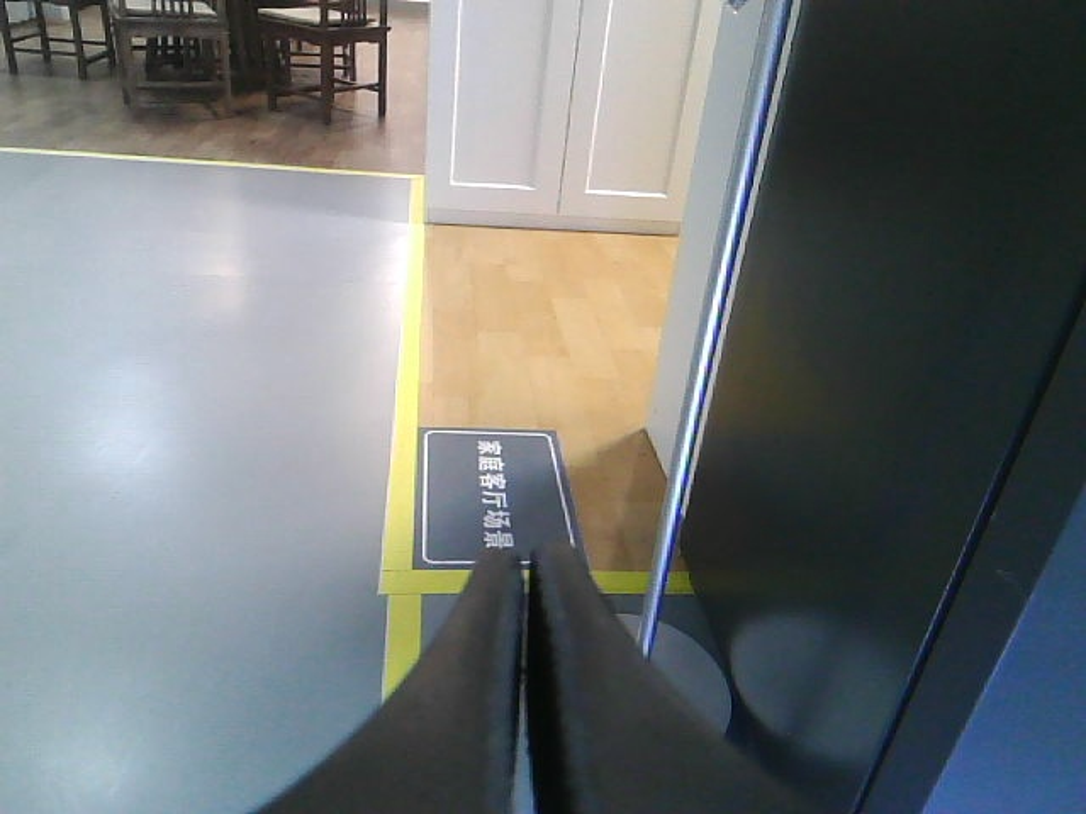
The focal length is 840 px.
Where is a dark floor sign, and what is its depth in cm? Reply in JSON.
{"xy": [498, 496], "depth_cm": 165.2}
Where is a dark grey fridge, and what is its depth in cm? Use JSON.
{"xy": [881, 372], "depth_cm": 85.9}
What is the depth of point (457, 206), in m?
3.066
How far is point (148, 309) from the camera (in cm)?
227.9
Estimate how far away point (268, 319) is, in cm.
227.4
